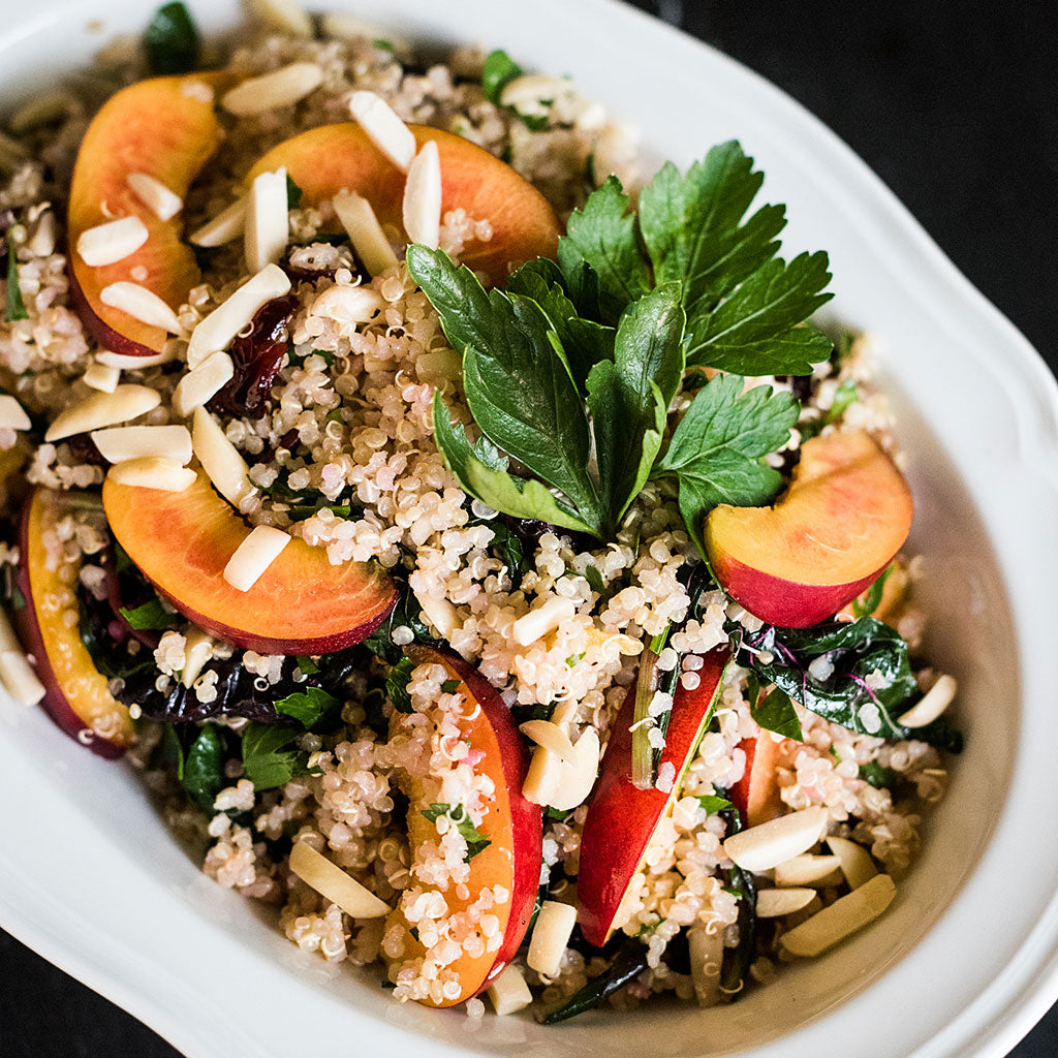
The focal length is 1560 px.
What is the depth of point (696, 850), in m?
0.272
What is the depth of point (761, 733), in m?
0.276
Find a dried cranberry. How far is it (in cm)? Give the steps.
Location: (256, 360)
Opposite edges: (232, 413), (284, 298)
Span in pixels = √((284 − 232)² + (413 − 298)²) = 126 px
True span ≈ 2.2 cm
Depth = focal length × true span ÷ span in pixels = 1560 × 2.2 ÷ 126 = 27.2 cm
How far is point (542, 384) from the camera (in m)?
0.255
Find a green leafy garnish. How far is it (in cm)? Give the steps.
Location: (728, 448)
Opposite edges: (684, 521), (766, 387)
Span in pixels = √((766 − 684)² + (521 − 387)²) = 157 px
True span ≈ 2.7 cm
Depth = focal length × true span ÷ span in pixels = 1560 × 2.7 ÷ 157 = 26.8 cm
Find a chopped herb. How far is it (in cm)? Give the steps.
Location: (460, 827)
Opposite edges: (432, 804), (485, 848)
Span in pixels = √((485 − 432)² + (848 − 804)²) = 69 px
True span ≈ 1.1 cm
Depth = focal length × true span ÷ span in pixels = 1560 × 1.1 ÷ 69 = 24.9 cm
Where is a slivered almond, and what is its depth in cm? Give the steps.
Location: (103, 410)
Opposite edges: (44, 434), (157, 393)
Span in pixels = √((157 − 44)² + (434 − 393)²) = 120 px
True span ≈ 2.1 cm
Depth = focal length × true span ÷ span in pixels = 1560 × 2.1 ÷ 120 = 27.3 cm
